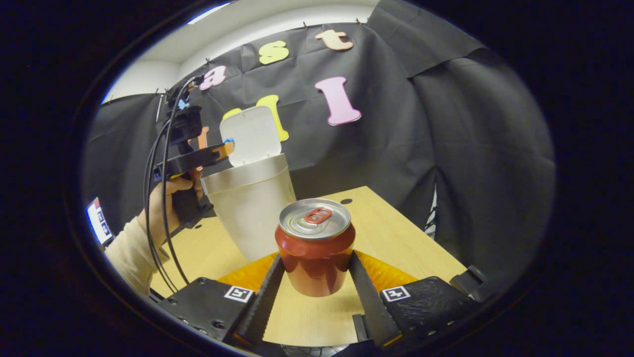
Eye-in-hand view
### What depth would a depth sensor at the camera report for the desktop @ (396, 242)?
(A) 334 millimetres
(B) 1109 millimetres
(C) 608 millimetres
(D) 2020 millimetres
(A)

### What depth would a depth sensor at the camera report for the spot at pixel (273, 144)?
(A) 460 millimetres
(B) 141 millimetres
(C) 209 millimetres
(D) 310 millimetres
(A)

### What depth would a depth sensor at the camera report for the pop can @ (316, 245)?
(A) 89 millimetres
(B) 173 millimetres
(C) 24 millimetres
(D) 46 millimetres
(A)

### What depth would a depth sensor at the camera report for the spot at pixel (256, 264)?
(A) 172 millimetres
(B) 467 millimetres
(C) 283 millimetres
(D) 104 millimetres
(D)

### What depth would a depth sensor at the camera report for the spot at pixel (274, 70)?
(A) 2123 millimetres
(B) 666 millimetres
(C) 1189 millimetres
(B)

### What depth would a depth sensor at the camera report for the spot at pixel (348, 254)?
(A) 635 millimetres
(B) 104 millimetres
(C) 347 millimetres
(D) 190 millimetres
(B)

